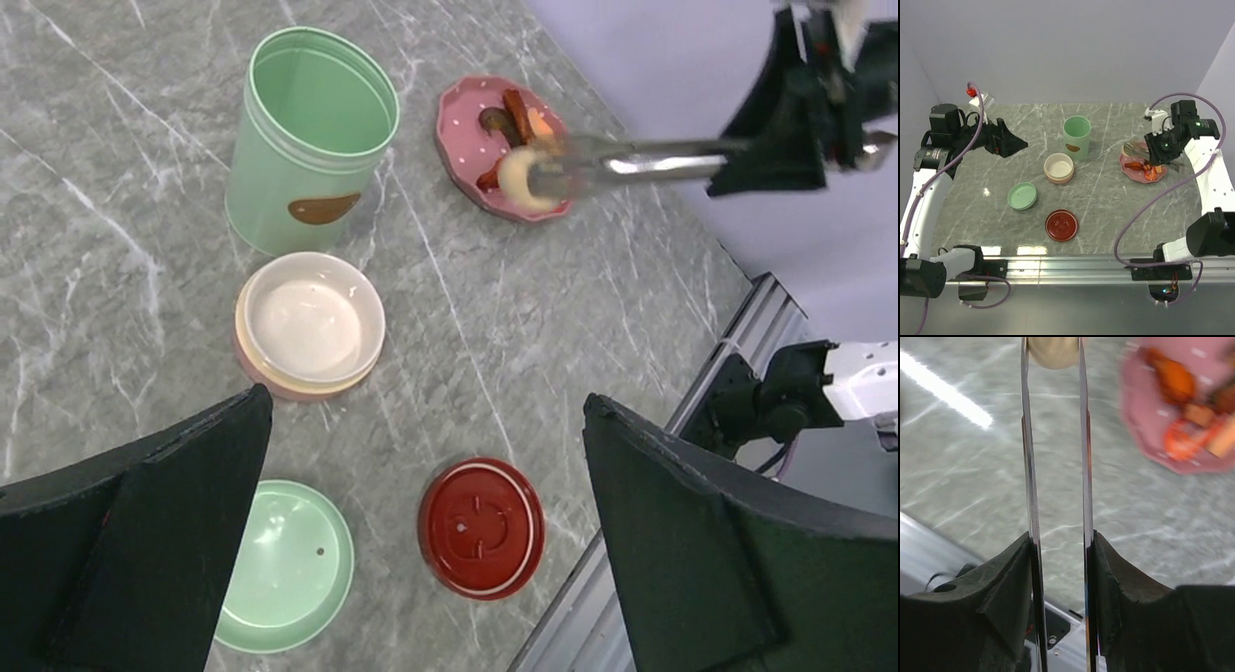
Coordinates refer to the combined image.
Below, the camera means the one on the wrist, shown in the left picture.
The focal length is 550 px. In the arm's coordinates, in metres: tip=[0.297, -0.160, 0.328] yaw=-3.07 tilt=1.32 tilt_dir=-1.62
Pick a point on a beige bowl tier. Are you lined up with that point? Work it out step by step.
Beige bowl tier: pixel (311, 323)
Going straight down, the gripper lands at: (268, 509)
Error right in the picture: about 0.014 m
Error up in the picture: about 0.150 m
Picture right, in the arm's axes = (cos(yaw), sin(yaw)) = (cos(-3.07), sin(-3.07)) = (-0.997, -0.072)
Picture up, in the arm's axes = (-sin(yaw), cos(yaw)) = (0.072, -0.997)
Move = error right * picture right + error up * picture up = 0.014 * (-0.997, -0.072) + 0.150 * (0.072, -0.997) = (-0.003, -0.151) m
Target = tip + move = (0.297, -0.160) + (-0.003, -0.151) = (0.294, -0.311) m
Distance to move = sqrt((-0.003)^2 + (-0.151)^2) = 0.151 m
Lined up (within 0.02 m)? 0.151 >= 0.02, so no
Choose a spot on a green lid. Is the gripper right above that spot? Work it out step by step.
Green lid: pixel (289, 565)
Going straight down, the gripper lands at: (268, 509)
Error right in the picture: about 0.020 m
Error up in the picture: about -0.037 m
Picture right, in the arm's axes = (cos(yaw), sin(yaw)) = (cos(-3.07), sin(-3.07)) = (-0.997, -0.072)
Picture up, in the arm's axes = (-sin(yaw), cos(yaw)) = (0.072, -0.997)
Move = error right * picture right + error up * picture up = 0.020 * (-0.997, -0.072) + (-0.037) * (0.072, -0.997) = (-0.023, 0.035) m
Target = tip + move = (0.297, -0.160) + (-0.023, 0.035) = (0.274, -0.125) m
Distance to move = sqrt((-0.023)^2 + 0.035^2) = 0.042 m
Lined up (within 0.02 m)? 0.042 >= 0.02, so no
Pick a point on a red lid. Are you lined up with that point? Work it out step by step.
Red lid: pixel (481, 526)
Going straight down, the gripper lands at: (268, 509)
Error right in the picture: about 0.184 m
Error up in the picture: about -0.001 m
Picture right, in the arm's axes = (cos(yaw), sin(yaw)) = (cos(-3.07), sin(-3.07)) = (-0.997, -0.072)
Picture up, in the arm's axes = (-sin(yaw), cos(yaw)) = (0.072, -0.997)
Move = error right * picture right + error up * picture up = 0.184 * (-0.997, -0.072) + (-0.001) * (0.072, -0.997) = (-0.184, -0.012) m
Target = tip + move = (0.297, -0.160) + (-0.184, -0.012) = (0.113, -0.172) m
Distance to move = sqrt((-0.184)^2 + (-0.012)^2) = 0.184 m
Lined up (within 0.02 m)? 0.184 >= 0.02, so no
